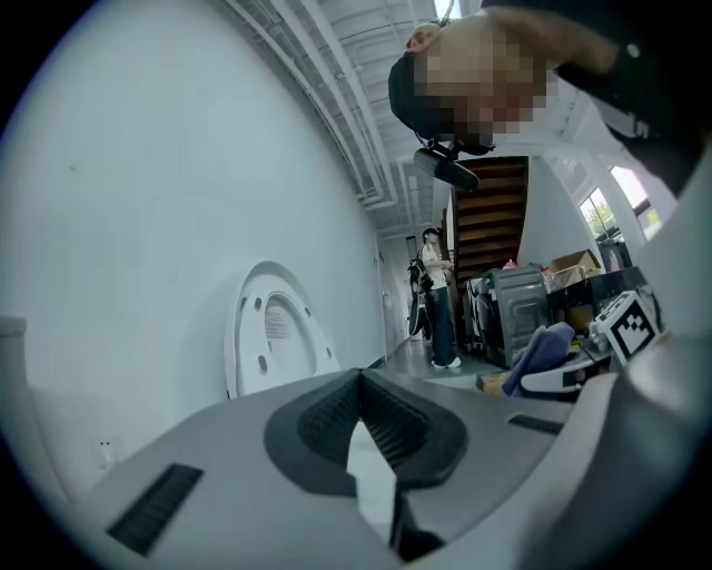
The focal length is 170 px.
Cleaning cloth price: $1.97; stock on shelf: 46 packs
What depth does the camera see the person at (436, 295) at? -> 1.66 m
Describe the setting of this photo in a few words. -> a cluttered indoor room with white walls
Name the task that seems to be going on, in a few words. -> handling a toilet seat
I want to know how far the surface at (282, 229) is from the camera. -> 0.79 m
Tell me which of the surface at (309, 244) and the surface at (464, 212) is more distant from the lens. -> The surface at (464, 212)
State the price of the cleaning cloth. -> The cleaning cloth costs $1.97.
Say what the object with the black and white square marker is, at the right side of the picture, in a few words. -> a white cube with a printed marker
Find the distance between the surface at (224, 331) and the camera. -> 0.45 m
